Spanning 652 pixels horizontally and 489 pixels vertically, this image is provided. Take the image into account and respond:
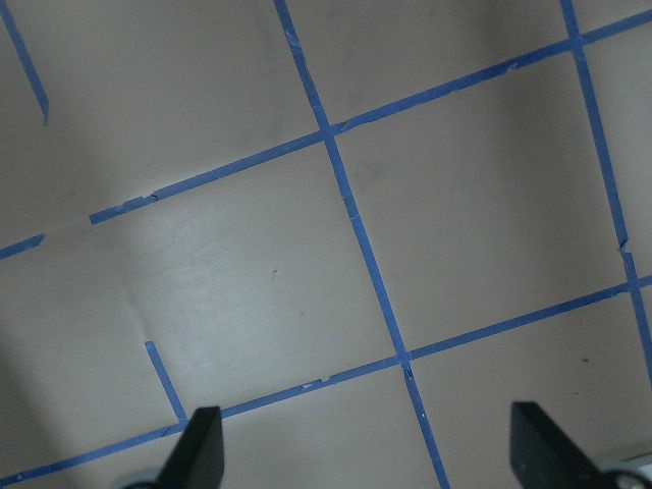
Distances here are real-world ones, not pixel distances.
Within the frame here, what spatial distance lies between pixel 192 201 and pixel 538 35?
358 millimetres

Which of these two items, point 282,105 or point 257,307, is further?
point 257,307

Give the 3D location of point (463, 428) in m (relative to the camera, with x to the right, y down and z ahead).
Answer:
(0.145, 0.197, 0.508)

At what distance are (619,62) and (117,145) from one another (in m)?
0.476

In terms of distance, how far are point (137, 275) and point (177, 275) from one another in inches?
1.66

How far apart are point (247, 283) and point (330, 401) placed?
0.156 meters

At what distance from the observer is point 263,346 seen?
1.628 ft

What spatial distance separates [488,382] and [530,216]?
0.178 metres

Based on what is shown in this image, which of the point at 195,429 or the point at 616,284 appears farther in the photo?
the point at 616,284

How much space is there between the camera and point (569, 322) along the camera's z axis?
0.481m

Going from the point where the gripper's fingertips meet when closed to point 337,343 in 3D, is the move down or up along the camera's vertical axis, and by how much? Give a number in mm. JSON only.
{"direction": "down", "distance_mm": 46}

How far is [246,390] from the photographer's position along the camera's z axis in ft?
1.663

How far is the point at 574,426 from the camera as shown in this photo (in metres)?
0.504

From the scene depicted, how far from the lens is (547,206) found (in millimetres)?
458

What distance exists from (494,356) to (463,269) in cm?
10.0

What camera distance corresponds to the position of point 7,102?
454 millimetres

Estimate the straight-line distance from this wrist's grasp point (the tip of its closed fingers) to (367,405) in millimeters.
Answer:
366

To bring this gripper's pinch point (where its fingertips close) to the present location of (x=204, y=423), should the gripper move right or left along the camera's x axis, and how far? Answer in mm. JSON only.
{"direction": "left", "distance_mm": 47}

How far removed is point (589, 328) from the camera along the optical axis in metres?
0.481

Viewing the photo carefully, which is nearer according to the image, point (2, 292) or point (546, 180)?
point (546, 180)

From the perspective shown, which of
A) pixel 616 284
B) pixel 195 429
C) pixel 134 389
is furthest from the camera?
pixel 134 389

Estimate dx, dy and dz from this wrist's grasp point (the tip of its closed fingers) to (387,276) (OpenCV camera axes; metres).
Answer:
(0.048, -0.025, 0.317)

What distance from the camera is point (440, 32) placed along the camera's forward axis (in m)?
0.429

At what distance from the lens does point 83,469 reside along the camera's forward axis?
20.98 inches

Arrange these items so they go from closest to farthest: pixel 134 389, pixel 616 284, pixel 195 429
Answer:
pixel 195 429, pixel 616 284, pixel 134 389

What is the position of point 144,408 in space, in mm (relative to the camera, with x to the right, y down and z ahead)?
(-200, 178, 515)

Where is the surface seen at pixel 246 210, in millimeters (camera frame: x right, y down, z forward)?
(-81, -34, 468)
